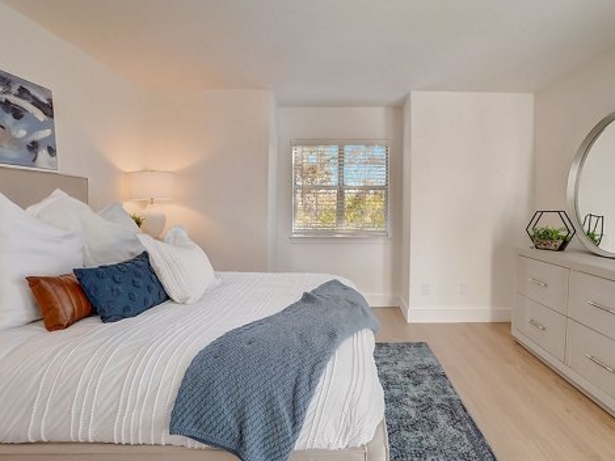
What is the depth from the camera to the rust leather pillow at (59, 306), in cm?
122.6
